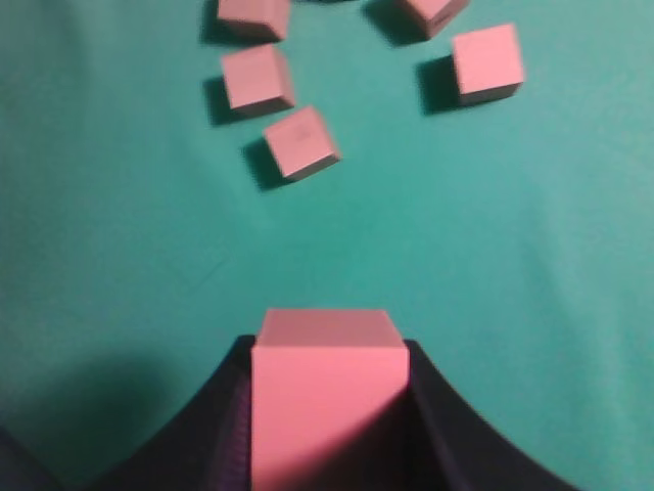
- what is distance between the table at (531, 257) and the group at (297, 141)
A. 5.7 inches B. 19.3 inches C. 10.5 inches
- A.
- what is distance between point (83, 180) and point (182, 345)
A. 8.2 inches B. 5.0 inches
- B.
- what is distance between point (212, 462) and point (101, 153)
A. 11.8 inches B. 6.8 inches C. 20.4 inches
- A.
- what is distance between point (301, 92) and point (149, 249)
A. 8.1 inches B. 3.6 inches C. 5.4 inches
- C.
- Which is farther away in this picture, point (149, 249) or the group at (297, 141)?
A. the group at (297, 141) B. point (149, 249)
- B.
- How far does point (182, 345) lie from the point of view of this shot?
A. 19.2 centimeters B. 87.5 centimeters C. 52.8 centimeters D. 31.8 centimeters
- D.
